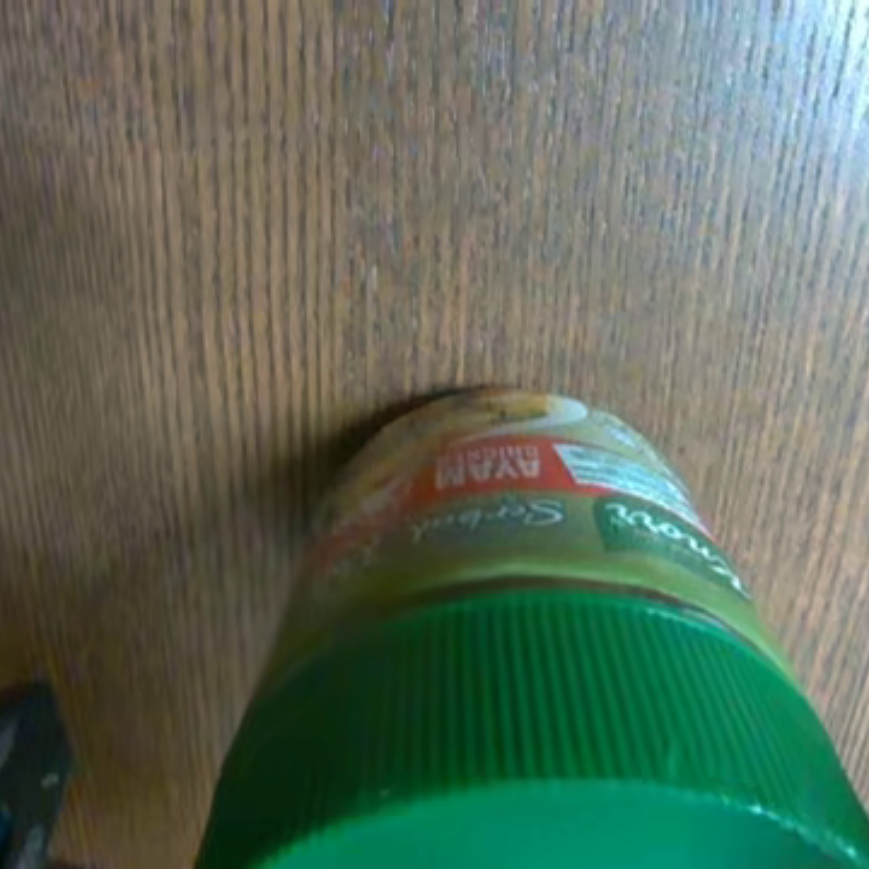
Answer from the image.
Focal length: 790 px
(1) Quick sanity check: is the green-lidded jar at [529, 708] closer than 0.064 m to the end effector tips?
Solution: yes
